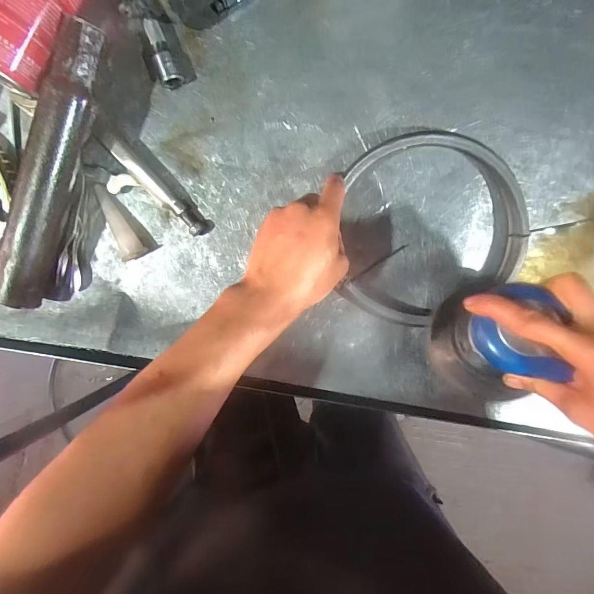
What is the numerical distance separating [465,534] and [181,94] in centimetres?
174.0

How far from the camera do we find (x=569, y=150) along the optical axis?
0.401 metres

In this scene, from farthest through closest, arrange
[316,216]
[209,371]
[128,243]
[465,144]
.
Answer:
[128,243] > [465,144] > [316,216] > [209,371]

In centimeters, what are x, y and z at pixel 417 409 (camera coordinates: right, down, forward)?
(13.1, 12.2, 42.2)

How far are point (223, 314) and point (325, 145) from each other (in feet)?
0.731

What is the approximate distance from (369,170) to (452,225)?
4.19 inches

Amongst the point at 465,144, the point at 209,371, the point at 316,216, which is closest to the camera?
the point at 209,371

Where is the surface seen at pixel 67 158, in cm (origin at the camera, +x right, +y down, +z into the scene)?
(-21.9, -13.2, 37.0)

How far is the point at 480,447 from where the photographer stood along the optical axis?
58.90 inches

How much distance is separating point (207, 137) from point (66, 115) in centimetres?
13.0

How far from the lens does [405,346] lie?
1.405 ft

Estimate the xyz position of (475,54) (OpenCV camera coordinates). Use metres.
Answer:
(0.180, -0.243, 0.390)

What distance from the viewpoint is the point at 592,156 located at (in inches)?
15.90

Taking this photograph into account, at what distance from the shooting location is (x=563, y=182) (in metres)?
0.407

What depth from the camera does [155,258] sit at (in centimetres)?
42.7

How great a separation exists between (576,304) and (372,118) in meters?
0.257

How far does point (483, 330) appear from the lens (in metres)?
0.308

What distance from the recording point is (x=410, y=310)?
42.5 centimetres

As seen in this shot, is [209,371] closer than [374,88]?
Yes

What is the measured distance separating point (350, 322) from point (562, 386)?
0.657 feet

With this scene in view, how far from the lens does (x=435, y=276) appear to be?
0.420 meters

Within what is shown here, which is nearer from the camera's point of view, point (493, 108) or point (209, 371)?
point (209, 371)
